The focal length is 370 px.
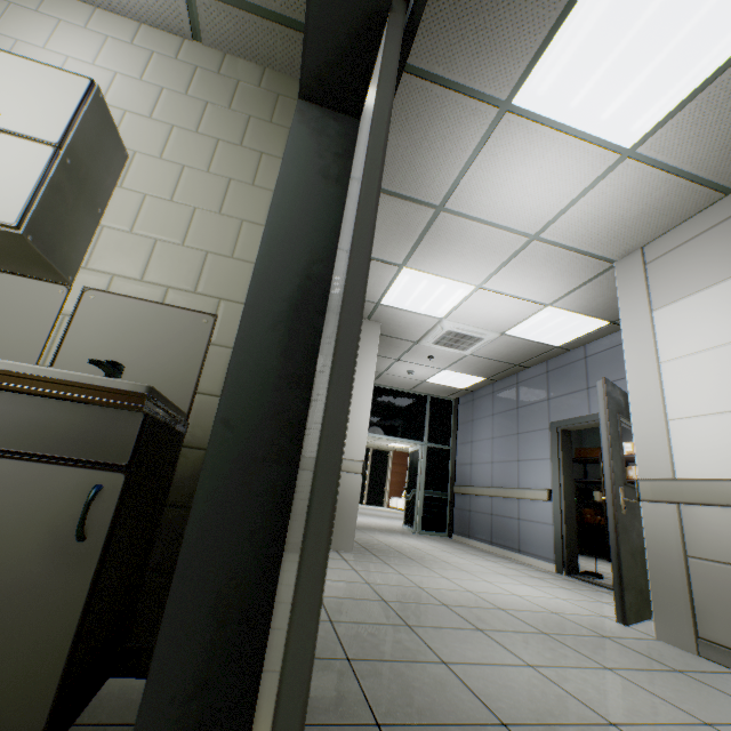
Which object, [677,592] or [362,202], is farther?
[677,592]

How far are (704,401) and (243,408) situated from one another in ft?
11.1

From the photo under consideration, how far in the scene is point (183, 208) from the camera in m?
1.97

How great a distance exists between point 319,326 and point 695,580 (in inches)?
130

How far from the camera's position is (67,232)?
1613 millimetres

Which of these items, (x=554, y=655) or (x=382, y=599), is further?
(x=382, y=599)

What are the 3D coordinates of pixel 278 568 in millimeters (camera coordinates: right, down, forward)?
(-217, 502, 906)

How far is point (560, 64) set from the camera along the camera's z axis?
2.18 metres

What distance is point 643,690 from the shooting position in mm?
1831

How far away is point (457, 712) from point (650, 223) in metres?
3.83

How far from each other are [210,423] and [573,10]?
283 centimetres

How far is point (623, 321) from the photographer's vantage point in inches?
139

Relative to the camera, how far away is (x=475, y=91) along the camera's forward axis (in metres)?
2.39

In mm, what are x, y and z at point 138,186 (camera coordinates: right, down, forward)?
(-1206, -951, 1944)

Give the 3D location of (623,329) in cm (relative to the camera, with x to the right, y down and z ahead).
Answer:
(248, -35, 352)

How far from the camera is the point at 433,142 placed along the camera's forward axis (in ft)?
9.02

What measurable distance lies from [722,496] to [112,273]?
396 centimetres

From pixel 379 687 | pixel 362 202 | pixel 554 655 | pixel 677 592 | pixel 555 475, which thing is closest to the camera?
pixel 362 202

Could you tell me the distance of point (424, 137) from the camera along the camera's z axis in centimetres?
272

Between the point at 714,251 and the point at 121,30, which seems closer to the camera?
the point at 121,30

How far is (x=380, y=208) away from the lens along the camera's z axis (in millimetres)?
3459

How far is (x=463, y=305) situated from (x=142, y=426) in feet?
14.6

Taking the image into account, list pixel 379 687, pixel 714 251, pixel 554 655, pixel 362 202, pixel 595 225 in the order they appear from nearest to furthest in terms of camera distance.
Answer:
pixel 362 202
pixel 379 687
pixel 554 655
pixel 714 251
pixel 595 225
